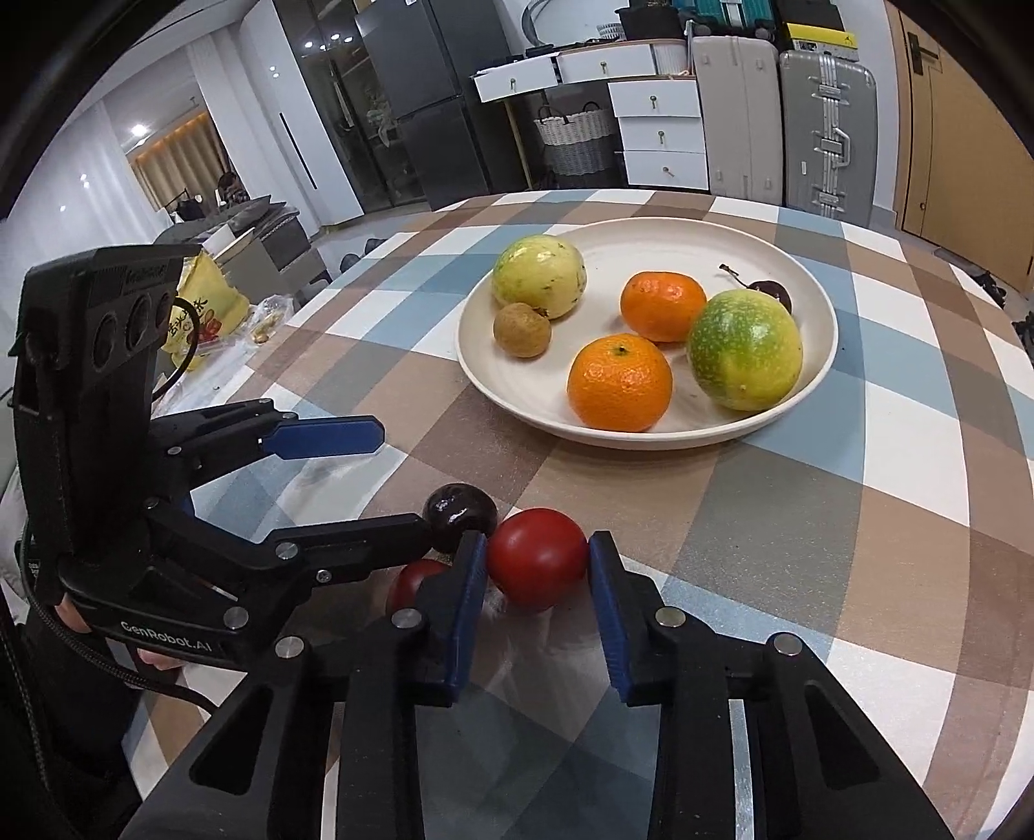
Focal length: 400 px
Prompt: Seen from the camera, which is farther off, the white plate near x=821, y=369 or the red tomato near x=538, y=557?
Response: the white plate

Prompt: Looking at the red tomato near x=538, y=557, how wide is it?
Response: roughly 3.2 cm

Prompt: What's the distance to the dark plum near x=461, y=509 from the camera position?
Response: roughly 14.8 cm

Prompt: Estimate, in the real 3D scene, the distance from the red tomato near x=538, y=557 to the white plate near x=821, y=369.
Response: roughly 14.1 cm

